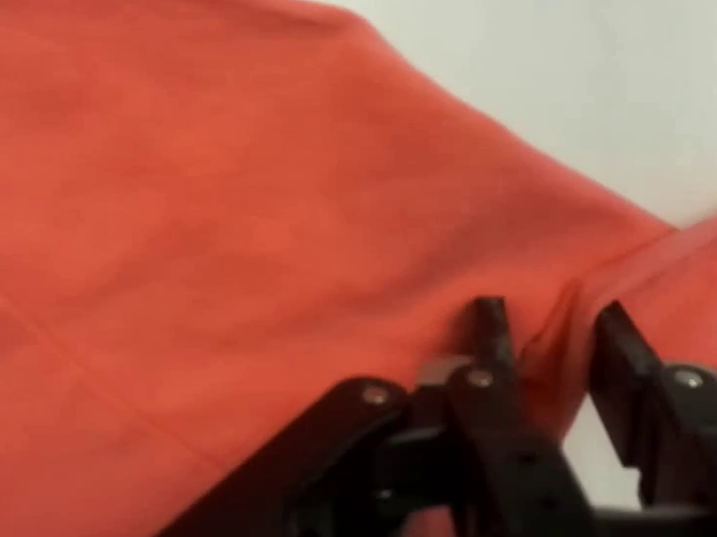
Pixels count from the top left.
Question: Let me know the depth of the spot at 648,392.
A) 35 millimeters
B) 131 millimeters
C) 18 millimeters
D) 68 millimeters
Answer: B

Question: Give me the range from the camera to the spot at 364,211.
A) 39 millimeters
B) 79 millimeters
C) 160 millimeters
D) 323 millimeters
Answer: C

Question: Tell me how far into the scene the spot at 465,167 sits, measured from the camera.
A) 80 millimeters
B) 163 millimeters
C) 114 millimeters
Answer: B

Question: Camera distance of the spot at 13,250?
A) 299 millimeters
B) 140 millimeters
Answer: B

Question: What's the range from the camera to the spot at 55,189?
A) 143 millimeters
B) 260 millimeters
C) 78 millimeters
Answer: A

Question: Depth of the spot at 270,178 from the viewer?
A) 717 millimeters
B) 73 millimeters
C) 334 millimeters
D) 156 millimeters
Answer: D

